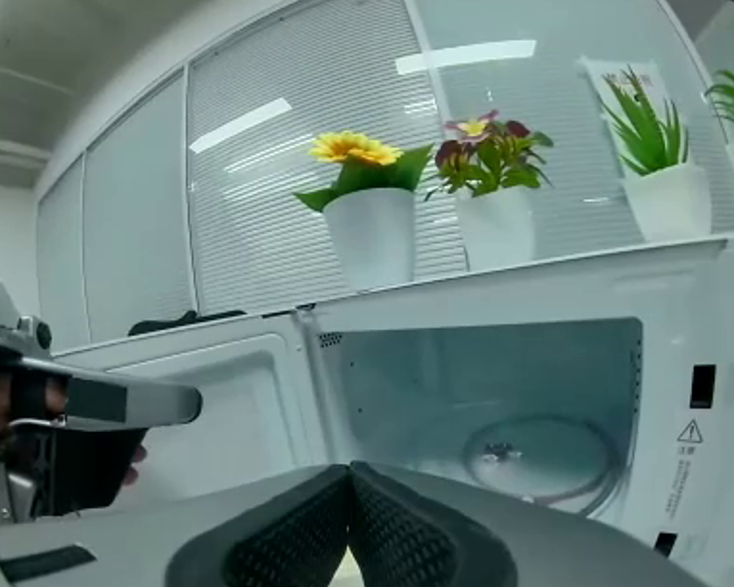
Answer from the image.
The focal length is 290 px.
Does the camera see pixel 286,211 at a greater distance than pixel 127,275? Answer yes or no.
no

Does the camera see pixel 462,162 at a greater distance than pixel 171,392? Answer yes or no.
yes

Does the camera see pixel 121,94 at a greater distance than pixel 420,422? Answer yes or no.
yes

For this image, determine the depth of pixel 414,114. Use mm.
900

